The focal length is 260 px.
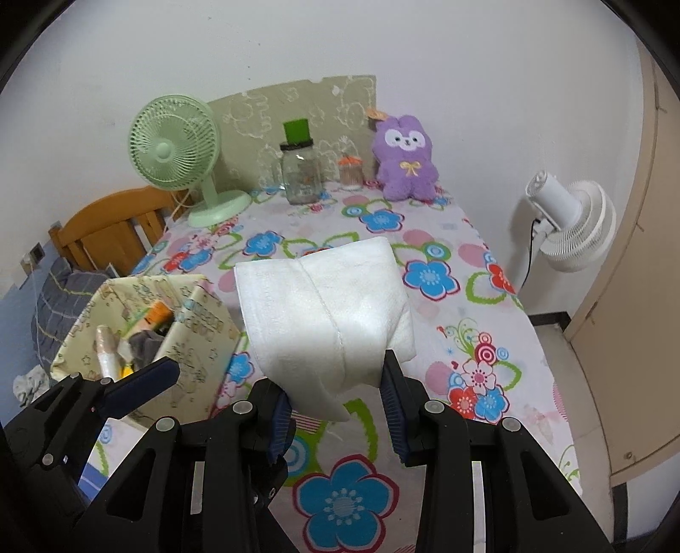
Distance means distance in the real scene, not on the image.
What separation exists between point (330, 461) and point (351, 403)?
0.060 meters

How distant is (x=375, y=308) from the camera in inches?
4.38

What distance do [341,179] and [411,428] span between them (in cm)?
60.7

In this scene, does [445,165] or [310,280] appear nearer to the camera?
[310,280]

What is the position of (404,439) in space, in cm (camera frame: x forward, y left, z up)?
(6.9, -2.0, -4.5)

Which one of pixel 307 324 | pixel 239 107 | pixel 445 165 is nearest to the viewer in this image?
pixel 307 324

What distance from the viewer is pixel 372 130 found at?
55.9 cm

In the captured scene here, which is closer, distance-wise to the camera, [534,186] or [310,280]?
[310,280]

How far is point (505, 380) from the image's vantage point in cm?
22.3

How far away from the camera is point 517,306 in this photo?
0.291 metres

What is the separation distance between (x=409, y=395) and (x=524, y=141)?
2.645 ft

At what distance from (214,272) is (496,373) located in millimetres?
430

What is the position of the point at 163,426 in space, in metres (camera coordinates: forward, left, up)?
(0.061, 0.055, -0.043)

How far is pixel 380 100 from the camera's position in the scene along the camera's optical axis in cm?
50.1

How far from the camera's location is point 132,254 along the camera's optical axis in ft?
2.560

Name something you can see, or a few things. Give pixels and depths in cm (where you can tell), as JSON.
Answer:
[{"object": "green lid", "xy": [297, 131], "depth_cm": 45.4}, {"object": "white floor fan", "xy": [573, 221]}, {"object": "orange lid", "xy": [350, 161], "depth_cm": 53.0}, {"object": "mint-green desk fan", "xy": [178, 148], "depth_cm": 37.6}, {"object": "purple plush bunny", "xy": [406, 157], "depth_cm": 49.0}]

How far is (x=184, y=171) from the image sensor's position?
0.421m

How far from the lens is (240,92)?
48.2cm
